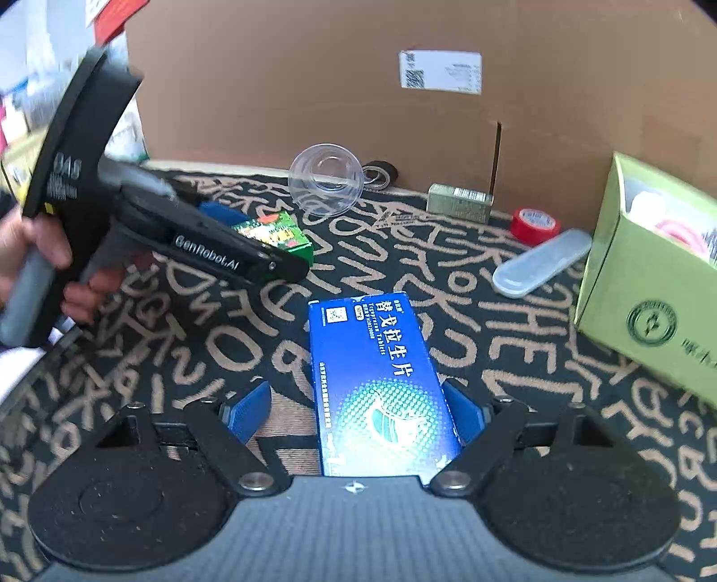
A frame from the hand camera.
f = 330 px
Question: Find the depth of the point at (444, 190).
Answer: 29.7 cm

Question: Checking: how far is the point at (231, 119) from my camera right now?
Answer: 40.4 cm

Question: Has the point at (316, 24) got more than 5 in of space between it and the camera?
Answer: Yes

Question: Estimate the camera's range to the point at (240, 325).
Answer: 20.0 cm

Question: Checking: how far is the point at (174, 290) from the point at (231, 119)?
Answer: 31.4 cm

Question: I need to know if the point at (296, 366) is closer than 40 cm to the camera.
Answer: Yes

